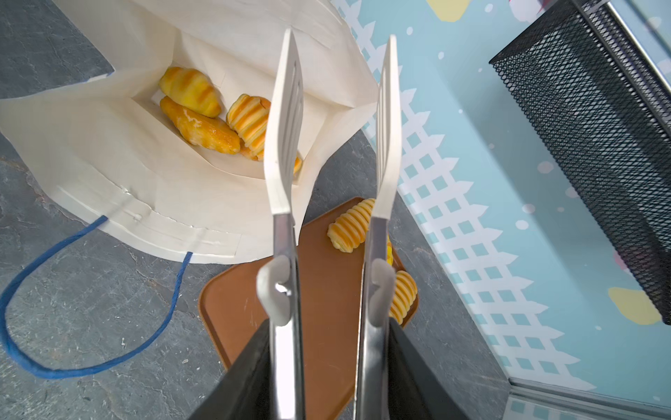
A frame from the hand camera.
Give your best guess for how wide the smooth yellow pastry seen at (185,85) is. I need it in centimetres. Maybe 5.4 centimetres.
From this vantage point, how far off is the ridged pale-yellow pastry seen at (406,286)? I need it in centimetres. It's about 48.2 centimetres away.
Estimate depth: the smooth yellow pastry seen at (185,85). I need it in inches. Its depth is about 13.6 inches.
